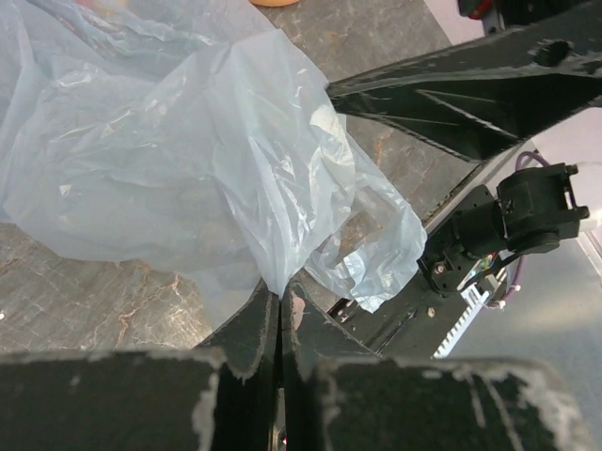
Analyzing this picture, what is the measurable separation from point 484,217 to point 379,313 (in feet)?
0.584

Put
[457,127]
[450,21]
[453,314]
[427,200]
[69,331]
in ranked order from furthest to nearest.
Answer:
[450,21]
[427,200]
[453,314]
[69,331]
[457,127]

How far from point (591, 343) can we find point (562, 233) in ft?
1.061

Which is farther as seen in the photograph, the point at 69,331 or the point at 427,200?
the point at 427,200

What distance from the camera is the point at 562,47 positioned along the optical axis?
5.02 inches

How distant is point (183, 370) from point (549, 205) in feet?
1.564

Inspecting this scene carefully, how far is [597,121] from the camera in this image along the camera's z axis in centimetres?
65.3

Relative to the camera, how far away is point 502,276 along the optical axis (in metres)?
0.564

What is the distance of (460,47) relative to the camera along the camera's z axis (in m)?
0.142

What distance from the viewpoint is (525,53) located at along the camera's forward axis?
130 millimetres

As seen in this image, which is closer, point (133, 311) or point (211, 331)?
point (133, 311)

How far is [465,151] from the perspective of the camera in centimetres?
18.2

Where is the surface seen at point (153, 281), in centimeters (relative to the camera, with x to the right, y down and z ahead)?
(-12.3, 4.7, 33.4)

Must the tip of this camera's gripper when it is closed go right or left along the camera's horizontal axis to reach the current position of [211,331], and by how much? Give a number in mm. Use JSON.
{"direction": "left", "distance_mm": 71}

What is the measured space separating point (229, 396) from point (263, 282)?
0.088m

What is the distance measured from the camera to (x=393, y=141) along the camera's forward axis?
0.541m

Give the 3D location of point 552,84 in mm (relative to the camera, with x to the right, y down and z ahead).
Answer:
(91, -51, 149)

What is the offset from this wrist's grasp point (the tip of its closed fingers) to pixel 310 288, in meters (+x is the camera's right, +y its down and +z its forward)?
(0.017, 0.045, 0.261)

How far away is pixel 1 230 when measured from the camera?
28.9cm

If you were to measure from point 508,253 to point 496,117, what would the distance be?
0.425m

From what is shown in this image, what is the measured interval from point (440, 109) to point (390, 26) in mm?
519

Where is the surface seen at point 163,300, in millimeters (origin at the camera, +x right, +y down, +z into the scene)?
(-115, 62, 334)

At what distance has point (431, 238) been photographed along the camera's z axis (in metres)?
0.509

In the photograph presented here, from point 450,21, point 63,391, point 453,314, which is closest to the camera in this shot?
point 63,391

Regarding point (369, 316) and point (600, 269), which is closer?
point (369, 316)

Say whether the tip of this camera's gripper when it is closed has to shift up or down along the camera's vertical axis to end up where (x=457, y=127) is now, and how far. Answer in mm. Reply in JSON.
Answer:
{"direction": "up", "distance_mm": 62}

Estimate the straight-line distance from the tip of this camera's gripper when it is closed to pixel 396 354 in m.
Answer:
0.330
